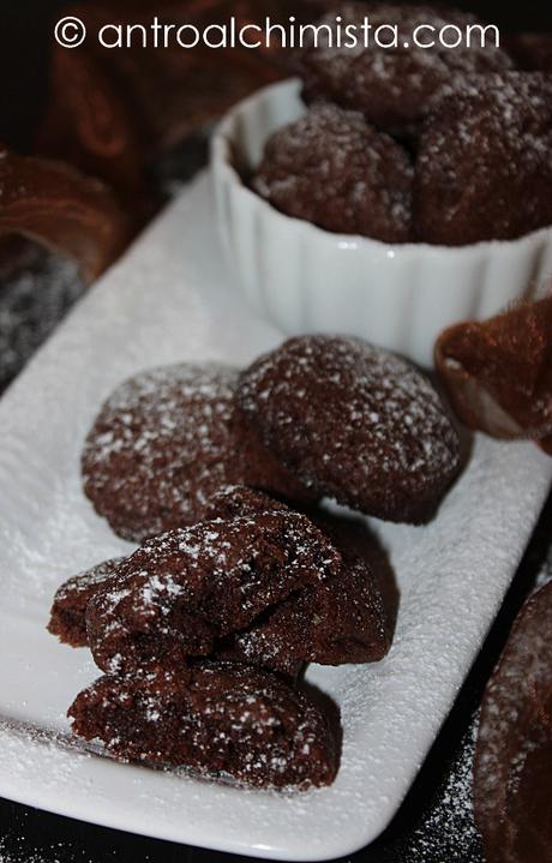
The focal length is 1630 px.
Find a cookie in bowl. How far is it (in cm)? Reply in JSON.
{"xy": [339, 175], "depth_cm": 34.6}
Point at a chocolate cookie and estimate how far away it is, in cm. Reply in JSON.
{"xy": [210, 724], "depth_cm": 27.4}
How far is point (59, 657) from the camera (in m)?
0.30
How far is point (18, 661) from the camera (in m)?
0.30
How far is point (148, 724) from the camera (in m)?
0.28
